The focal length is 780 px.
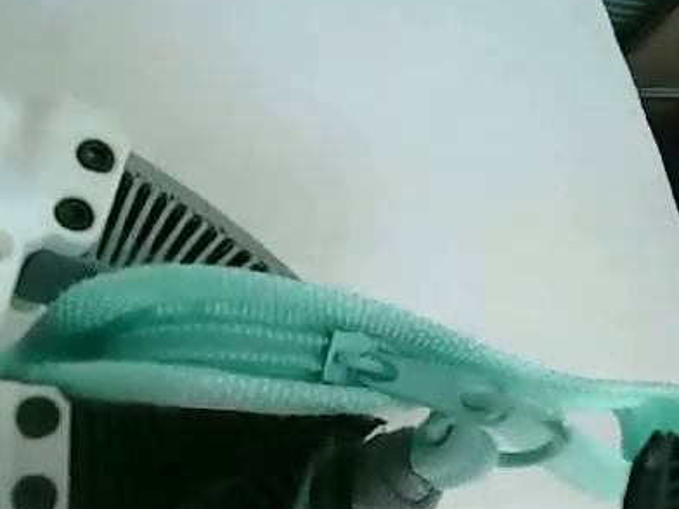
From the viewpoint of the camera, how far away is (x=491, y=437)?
13.7 centimetres

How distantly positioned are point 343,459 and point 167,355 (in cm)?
3.5

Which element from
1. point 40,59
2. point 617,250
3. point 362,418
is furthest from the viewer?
point 617,250

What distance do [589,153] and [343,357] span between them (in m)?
0.38

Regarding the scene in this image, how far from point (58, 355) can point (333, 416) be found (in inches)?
1.90

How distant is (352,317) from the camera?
0.407ft

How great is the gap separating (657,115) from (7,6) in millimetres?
1044

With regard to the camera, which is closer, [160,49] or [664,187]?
[160,49]

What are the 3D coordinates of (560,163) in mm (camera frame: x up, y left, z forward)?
(53, -128, 451)

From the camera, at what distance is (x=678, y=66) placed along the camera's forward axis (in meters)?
1.08

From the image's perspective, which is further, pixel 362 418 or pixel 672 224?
pixel 672 224

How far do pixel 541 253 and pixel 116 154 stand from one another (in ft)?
1.04

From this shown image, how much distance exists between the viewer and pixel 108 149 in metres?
0.14

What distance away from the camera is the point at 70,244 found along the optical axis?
0.14 metres

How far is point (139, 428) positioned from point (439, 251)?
27.6 centimetres

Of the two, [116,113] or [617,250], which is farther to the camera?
[617,250]

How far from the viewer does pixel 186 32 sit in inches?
14.76

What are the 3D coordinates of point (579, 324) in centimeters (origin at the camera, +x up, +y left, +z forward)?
(-3.8, -13.1, 41.8)

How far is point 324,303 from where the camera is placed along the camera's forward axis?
0.411ft

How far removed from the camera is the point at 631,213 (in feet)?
1.51

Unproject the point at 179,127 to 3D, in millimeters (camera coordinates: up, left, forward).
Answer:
(56, 71, 358)

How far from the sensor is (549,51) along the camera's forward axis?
477mm

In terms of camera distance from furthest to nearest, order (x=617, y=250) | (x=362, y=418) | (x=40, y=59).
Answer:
(x=617, y=250)
(x=40, y=59)
(x=362, y=418)
